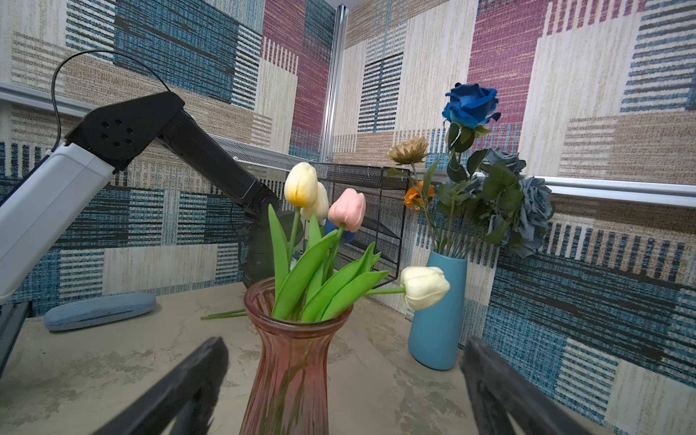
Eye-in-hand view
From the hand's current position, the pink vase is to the left.
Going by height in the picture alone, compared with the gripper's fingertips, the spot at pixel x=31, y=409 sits lower.
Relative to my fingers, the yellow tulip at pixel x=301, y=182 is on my left.
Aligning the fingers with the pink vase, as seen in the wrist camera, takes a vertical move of 0.14 m down.
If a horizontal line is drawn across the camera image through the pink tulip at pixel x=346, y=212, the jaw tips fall below it.
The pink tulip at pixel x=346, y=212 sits 0.16 m from the gripper's fingertips.
